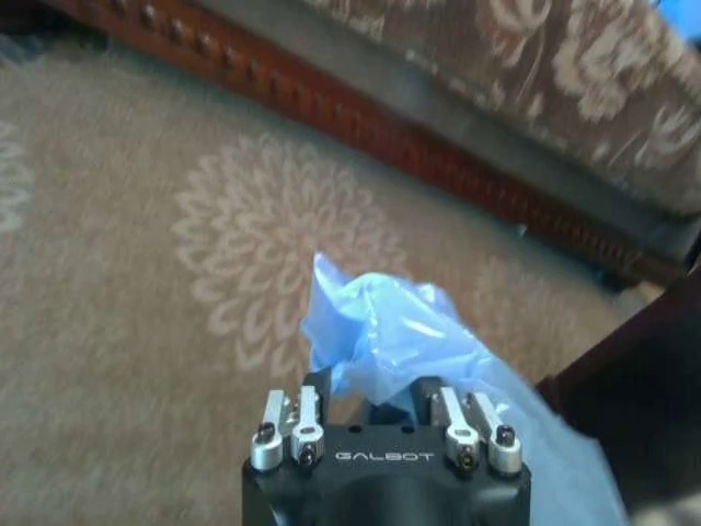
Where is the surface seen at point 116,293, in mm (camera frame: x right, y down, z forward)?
(-303, 25, 449)

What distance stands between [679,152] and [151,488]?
1.02 metres

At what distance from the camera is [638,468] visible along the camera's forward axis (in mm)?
529

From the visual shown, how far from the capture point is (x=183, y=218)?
0.55m

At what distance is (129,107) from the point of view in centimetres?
60.5

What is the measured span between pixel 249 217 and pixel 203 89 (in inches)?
10.37

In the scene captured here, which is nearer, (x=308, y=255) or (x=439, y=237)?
(x=308, y=255)

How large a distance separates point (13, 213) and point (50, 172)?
67 millimetres

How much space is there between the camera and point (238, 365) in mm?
477

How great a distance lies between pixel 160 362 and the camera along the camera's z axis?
0.43 m

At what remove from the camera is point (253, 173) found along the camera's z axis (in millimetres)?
667

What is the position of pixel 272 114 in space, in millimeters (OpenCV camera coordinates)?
(-183, -249, 780)

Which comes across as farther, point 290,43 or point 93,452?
point 290,43

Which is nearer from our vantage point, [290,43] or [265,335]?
[265,335]

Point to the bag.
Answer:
(383, 334)

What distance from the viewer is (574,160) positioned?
2.336ft

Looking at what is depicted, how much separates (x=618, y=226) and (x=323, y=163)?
814 millimetres

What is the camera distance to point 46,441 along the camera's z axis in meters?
0.35
